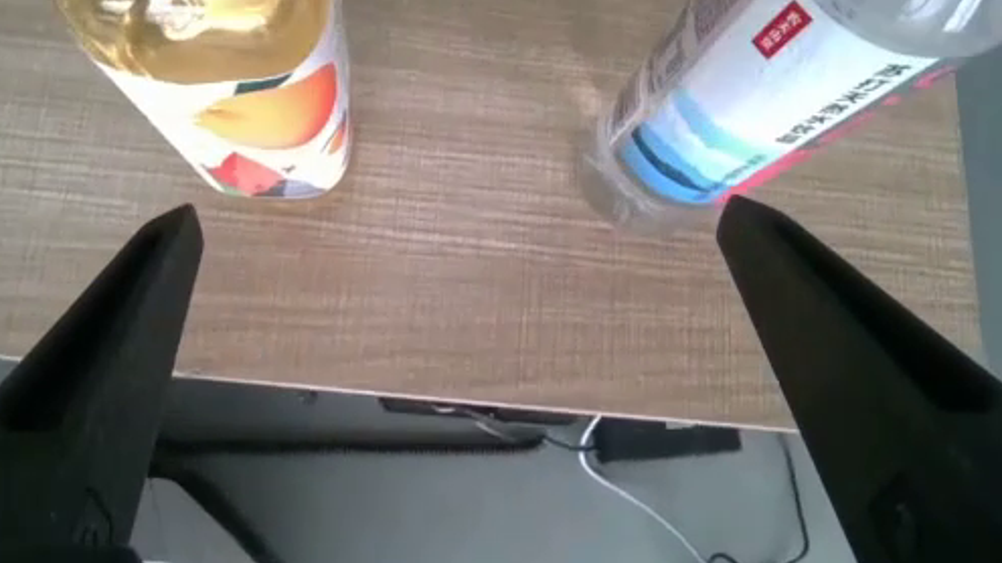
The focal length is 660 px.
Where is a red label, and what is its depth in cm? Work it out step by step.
Pixel: (792, 19)
Edge pixels: (761, 52), (802, 11)
Span in the image = sqrt((802 - 761)^2 + (52 - 11)^2) = 58 px
Physical span ≈ 1.3 cm
Distance from the camera = focal length * physical span / span in the image = 660 * 1.3 / 58 = 14.8 cm
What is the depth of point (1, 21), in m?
0.30
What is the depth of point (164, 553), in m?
0.71
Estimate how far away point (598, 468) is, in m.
1.04
